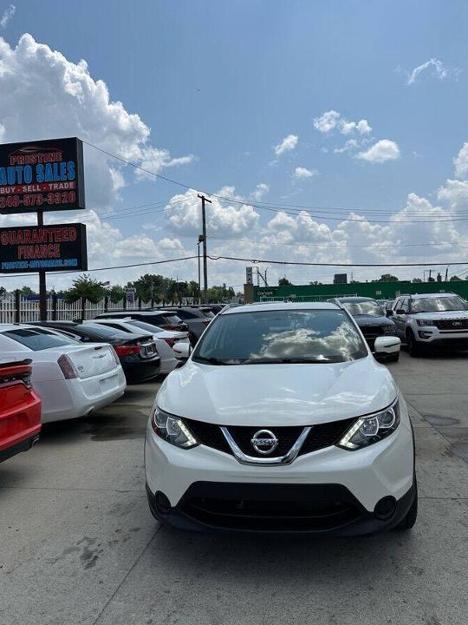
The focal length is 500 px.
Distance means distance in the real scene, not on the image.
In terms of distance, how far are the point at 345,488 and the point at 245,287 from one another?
166 feet

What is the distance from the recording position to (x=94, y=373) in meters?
6.58

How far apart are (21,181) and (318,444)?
1906 centimetres

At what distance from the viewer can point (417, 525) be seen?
3.65 m

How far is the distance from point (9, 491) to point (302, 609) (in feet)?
10.3

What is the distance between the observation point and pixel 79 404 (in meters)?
6.08

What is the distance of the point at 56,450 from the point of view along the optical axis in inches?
235

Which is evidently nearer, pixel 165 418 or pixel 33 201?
pixel 165 418

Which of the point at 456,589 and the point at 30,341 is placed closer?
the point at 456,589

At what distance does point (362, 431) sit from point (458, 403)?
5.73m

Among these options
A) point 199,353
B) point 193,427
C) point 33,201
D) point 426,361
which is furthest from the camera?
point 33,201

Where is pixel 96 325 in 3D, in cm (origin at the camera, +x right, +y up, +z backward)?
(-272, -25, -996)

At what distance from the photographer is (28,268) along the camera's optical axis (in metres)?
19.2

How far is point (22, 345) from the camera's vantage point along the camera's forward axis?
251 inches

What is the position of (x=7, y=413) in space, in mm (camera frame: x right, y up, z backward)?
(-2008, -895, -4447)

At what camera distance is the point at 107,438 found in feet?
21.1

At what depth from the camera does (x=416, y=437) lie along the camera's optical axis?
597 cm

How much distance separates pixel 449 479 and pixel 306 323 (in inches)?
75.1

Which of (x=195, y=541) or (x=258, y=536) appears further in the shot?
(x=195, y=541)

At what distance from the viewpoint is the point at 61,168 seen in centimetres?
1885

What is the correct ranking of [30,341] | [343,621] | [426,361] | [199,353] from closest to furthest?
[343,621] → [199,353] → [30,341] → [426,361]

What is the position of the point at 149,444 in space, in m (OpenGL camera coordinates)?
(-0.57, -0.88, -3.38)

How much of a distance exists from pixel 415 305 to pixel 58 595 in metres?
13.9
